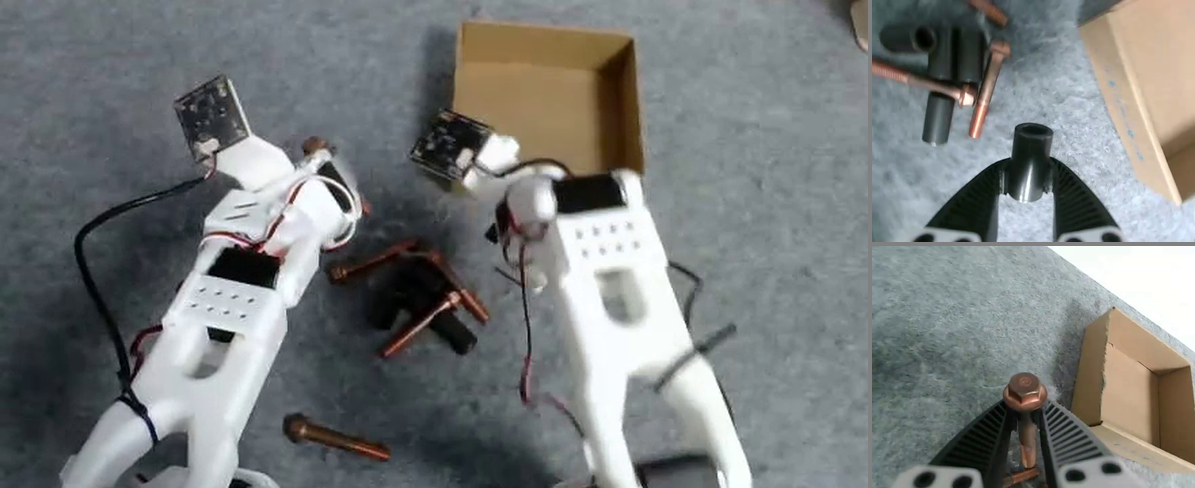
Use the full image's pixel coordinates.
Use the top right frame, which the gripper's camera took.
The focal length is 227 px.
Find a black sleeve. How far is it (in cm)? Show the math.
Position in the image: (1032, 144)
Endpoints: (1025, 202), (1028, 122)
Size in the image = sqrt((1028 - 1025)^2 + (202 - 122)^2) = 80 px
Real size ≈ 3.9 cm
Depth = focal length * real size / size in the image = 227 * 3.9 / 80 = 11.1 cm
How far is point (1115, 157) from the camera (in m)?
0.21
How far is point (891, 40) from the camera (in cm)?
14.3
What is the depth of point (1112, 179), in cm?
21.5
